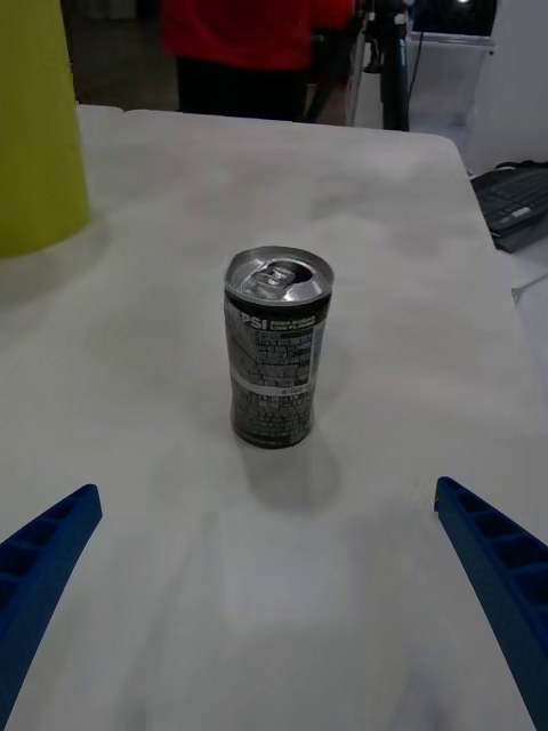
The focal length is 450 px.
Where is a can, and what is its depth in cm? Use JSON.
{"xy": [280, 348], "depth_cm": 21.0}
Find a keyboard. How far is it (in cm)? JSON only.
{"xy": [515, 206], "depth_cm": 93.4}
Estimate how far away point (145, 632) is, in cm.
18.9
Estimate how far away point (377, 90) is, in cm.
226.5
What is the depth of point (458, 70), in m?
2.06
